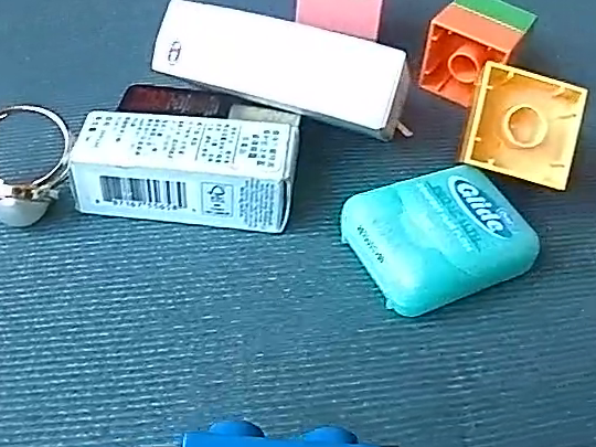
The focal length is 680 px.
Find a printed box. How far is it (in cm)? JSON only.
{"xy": [183, 170], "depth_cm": 18.6}
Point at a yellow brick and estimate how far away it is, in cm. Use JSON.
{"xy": [525, 126], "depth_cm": 18.7}
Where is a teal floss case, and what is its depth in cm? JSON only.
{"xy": [440, 242], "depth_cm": 18.1}
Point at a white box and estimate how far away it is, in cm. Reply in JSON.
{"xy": [280, 78], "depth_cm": 19.6}
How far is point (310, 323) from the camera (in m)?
0.182
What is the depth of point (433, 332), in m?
0.182
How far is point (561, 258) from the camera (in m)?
0.201
